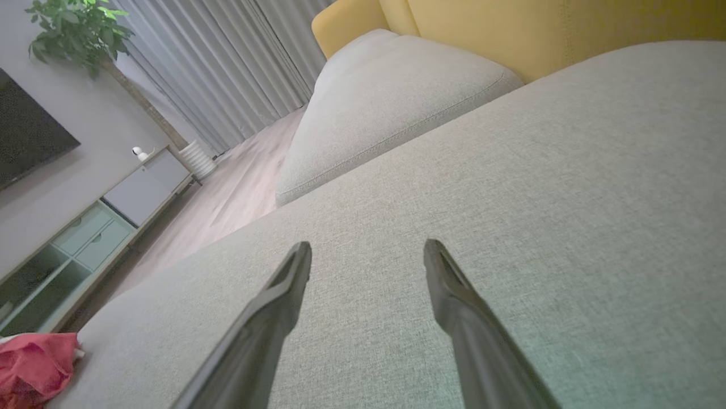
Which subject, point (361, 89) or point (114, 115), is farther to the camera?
point (114, 115)

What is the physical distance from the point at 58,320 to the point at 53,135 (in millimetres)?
1453

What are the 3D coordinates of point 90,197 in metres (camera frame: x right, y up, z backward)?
(-2.139, 0.227, -2.109)

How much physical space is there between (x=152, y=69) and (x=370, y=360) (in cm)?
432.0

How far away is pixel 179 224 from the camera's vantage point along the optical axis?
2.192m

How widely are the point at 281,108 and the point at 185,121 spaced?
3.972 ft

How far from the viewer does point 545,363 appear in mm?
126

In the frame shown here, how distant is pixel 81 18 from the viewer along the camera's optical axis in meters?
2.220

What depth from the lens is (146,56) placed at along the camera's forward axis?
3073mm

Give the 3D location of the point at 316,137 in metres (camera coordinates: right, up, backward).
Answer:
(-0.112, 0.210, -0.656)

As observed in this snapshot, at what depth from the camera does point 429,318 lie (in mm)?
166

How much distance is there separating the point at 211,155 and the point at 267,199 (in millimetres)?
2730

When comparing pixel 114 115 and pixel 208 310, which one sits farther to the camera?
pixel 114 115

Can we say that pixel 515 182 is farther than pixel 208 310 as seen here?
No

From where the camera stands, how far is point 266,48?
309.9cm

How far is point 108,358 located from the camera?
330mm

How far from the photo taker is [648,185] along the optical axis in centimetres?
16.2
